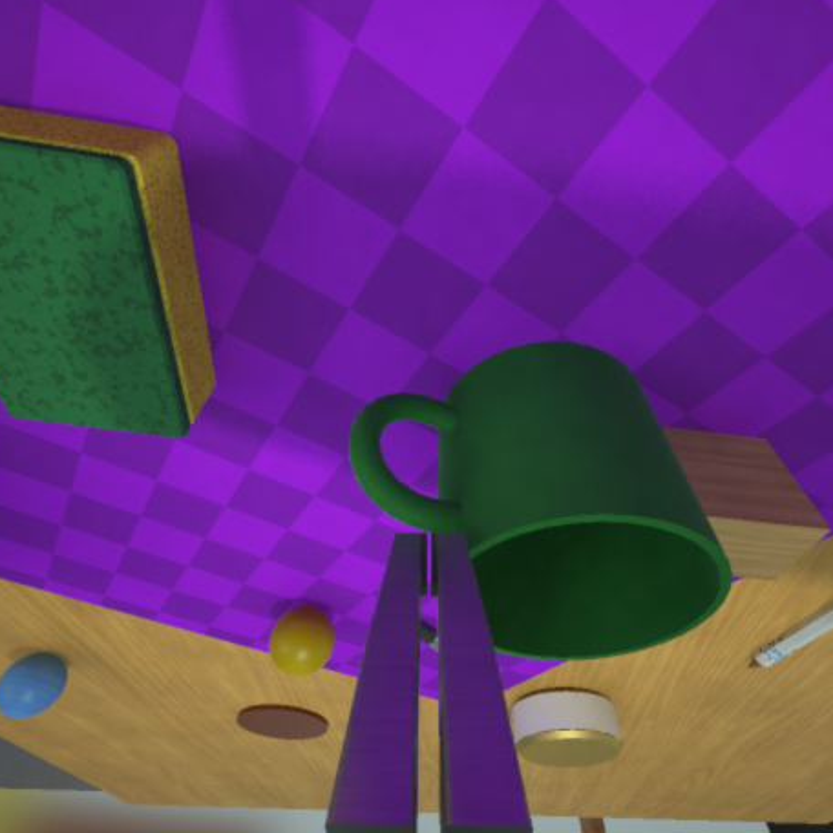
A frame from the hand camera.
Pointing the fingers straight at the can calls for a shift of 0.105 m to the right and 0.304 m down.
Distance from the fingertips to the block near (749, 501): 0.128 m.
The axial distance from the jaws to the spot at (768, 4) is 0.059 m.
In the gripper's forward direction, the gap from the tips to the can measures 0.088 m.
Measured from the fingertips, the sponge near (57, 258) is 0.126 m away.
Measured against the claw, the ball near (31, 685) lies left.
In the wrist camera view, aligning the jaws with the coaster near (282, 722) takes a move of 0.136 m to the left and 0.399 m down.
